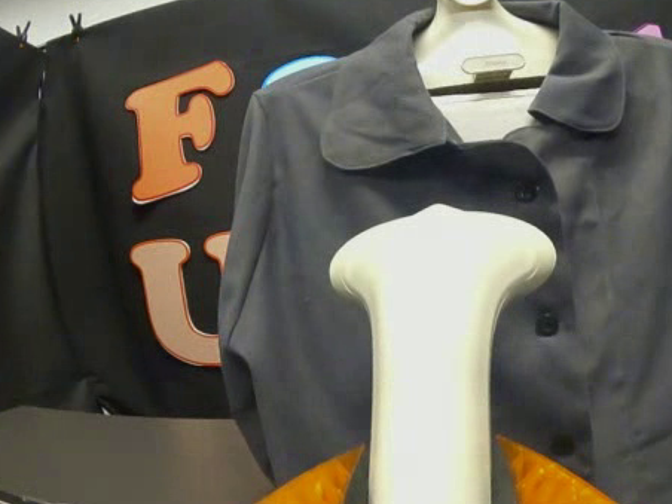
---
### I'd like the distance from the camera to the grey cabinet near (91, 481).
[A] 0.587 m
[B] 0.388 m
[B] 0.388 m

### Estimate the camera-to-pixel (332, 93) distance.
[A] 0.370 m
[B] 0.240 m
[A] 0.370 m

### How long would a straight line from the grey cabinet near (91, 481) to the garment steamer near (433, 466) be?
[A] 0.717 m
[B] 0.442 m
[B] 0.442 m

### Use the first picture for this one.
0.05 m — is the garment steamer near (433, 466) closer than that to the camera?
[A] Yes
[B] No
[B] No

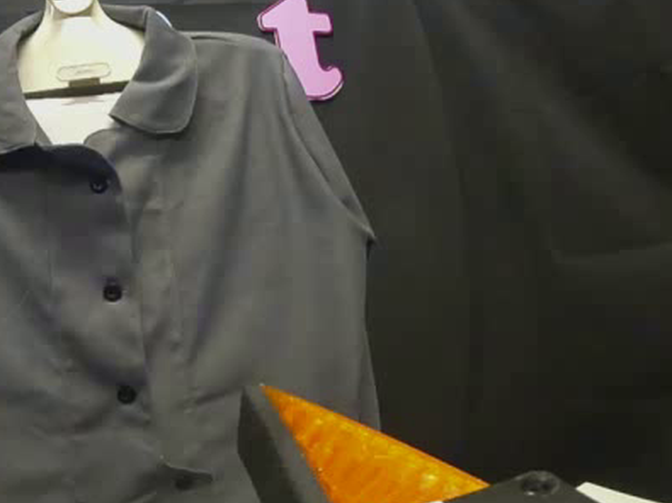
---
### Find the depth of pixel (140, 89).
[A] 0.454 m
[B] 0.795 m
[A] 0.454 m

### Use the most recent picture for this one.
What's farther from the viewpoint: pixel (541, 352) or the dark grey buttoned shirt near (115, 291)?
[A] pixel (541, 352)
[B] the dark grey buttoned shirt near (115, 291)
[A] pixel (541, 352)

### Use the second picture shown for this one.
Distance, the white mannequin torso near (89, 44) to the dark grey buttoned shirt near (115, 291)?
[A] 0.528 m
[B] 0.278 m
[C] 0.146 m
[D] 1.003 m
[B] 0.278 m

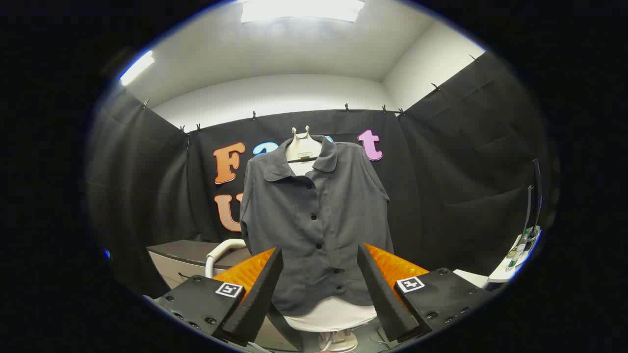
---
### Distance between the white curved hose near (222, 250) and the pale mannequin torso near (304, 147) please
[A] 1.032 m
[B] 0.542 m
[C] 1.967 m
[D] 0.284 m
[B] 0.542 m

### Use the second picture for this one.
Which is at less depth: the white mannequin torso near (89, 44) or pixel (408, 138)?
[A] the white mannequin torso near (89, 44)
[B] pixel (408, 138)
[A] the white mannequin torso near (89, 44)

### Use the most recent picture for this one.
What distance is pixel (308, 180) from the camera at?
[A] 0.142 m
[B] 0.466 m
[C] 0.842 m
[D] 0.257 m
[B] 0.466 m

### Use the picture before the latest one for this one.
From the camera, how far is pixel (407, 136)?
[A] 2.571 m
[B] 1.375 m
[B] 1.375 m

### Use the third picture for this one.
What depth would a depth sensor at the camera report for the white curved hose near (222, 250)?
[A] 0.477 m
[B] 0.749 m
[A] 0.477 m

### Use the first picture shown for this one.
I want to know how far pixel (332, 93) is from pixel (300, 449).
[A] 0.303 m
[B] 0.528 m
[A] 0.303 m

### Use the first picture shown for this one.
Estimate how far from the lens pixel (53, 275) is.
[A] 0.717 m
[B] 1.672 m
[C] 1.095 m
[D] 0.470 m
[C] 1.095 m

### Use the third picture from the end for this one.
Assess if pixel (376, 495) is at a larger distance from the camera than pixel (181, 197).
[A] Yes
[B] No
[B] No

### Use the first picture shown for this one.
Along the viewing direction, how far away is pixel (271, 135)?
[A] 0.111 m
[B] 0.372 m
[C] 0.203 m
[B] 0.372 m

